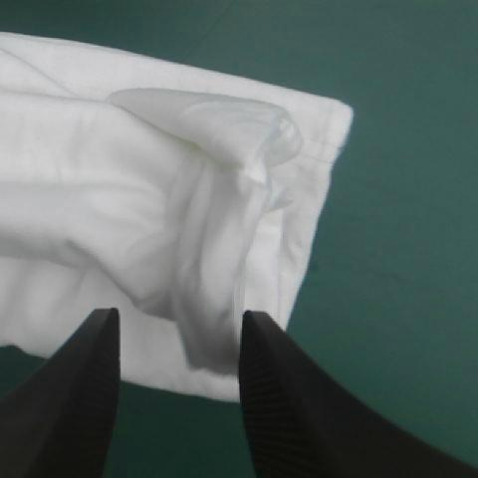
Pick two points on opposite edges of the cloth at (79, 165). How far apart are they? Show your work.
Actual span ≈ 12.7 cm
Opposite edges: (37, 354), (106, 48)
Span in the image = √((106 - 37)² + (354 - 48)²) = 314 px
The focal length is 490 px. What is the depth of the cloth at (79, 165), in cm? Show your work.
Distance from the camera = focal length · actual span / span in the image = 490 · 12.7 / 314 = 19.8 cm
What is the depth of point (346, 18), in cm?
19.6
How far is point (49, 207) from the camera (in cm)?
17.9
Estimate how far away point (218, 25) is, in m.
0.200
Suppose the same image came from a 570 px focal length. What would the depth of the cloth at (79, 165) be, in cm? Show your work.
Distance from the camera = focal length · actual span / span in the image = 570 · 12.7 / 314 = 23.1 cm
